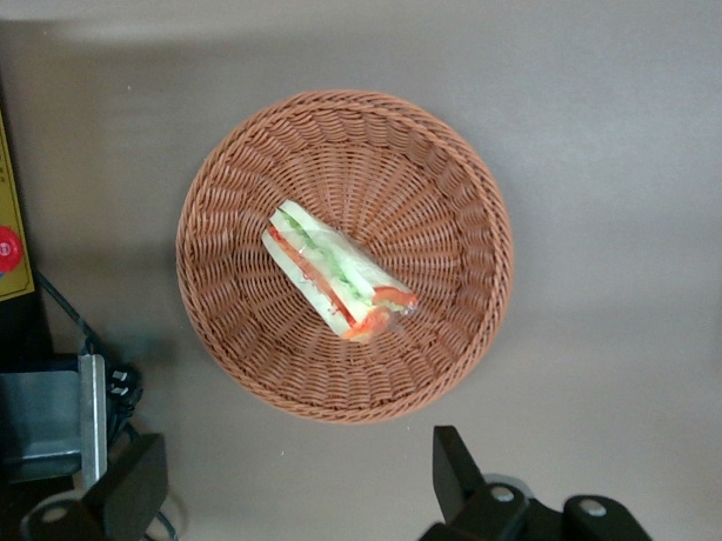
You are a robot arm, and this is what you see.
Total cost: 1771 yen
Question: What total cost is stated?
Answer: 1771 yen

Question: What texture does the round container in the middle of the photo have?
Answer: It has a woven, wicker-like texture.

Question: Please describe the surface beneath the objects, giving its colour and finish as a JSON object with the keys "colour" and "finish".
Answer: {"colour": "grey", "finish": "smooth"}

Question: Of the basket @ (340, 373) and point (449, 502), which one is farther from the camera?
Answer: The basket @ (340, 373).

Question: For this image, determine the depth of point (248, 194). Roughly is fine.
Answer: About 436 mm.

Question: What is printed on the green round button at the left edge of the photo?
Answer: The round button is red, not green.

